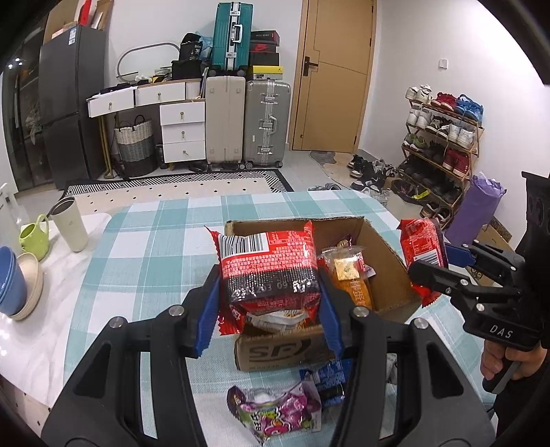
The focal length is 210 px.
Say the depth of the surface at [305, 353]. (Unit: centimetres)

20

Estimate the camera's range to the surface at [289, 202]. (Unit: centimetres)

60

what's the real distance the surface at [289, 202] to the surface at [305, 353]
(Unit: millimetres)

445

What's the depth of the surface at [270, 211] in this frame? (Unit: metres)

0.55

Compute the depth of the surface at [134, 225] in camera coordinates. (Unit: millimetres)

443

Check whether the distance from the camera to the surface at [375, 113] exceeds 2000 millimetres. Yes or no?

Yes

